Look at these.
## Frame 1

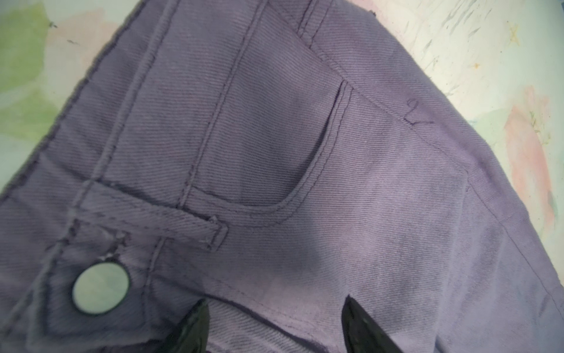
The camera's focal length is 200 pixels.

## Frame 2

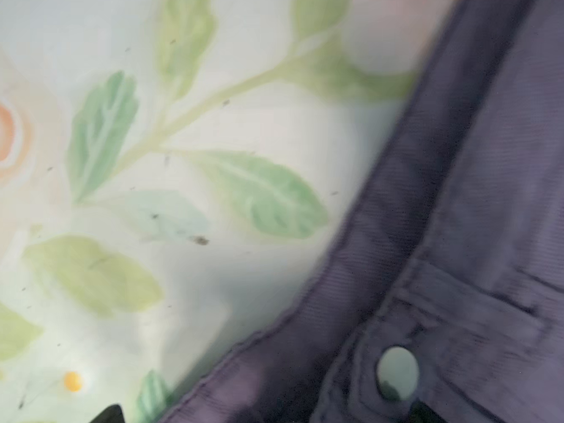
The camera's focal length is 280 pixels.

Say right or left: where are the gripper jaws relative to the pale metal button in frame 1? Right
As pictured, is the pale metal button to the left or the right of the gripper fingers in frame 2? Right
